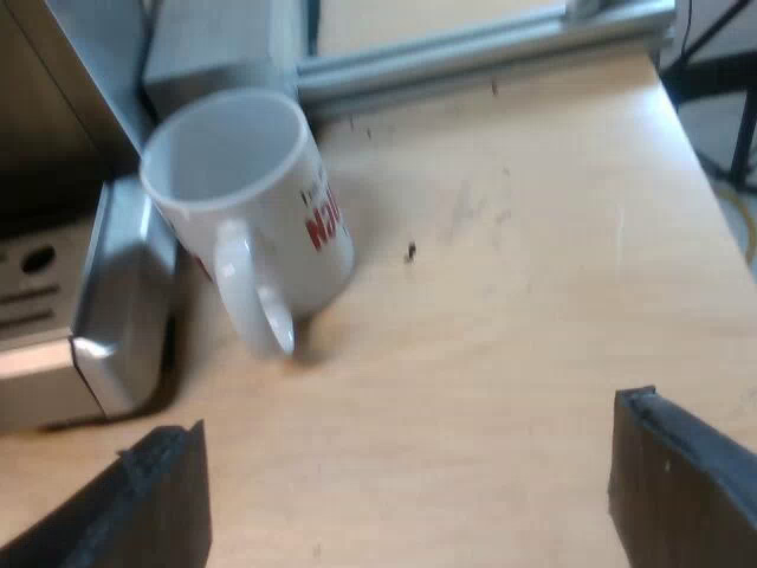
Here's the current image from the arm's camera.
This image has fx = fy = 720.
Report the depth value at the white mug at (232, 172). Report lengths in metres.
0.381 m
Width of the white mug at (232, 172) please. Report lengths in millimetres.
73 mm
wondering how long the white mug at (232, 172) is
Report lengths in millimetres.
120 mm
